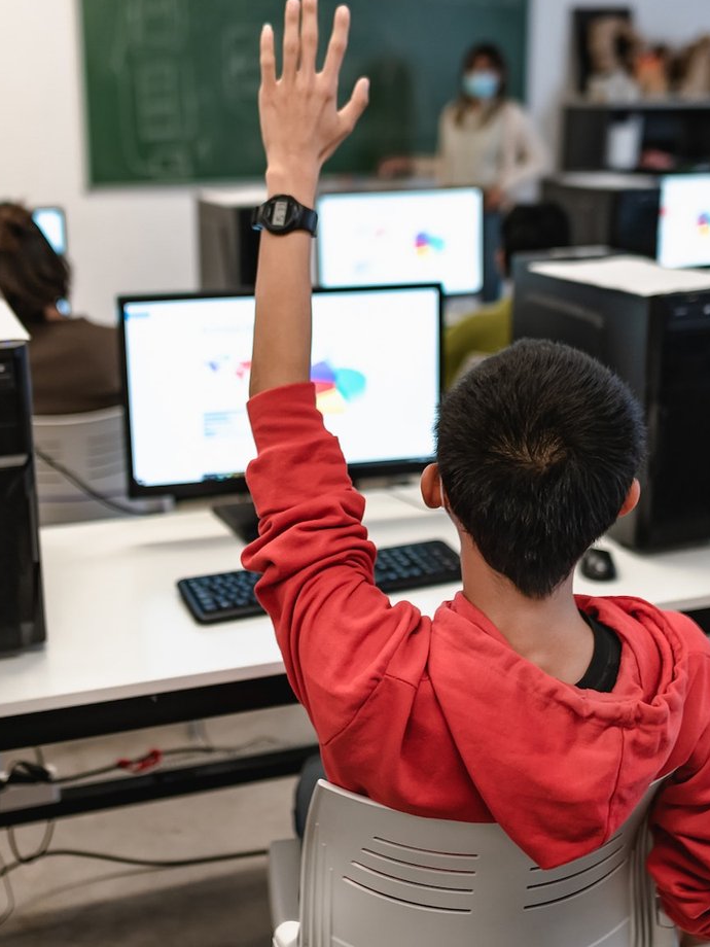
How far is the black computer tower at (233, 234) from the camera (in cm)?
300.0
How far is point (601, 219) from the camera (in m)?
3.270
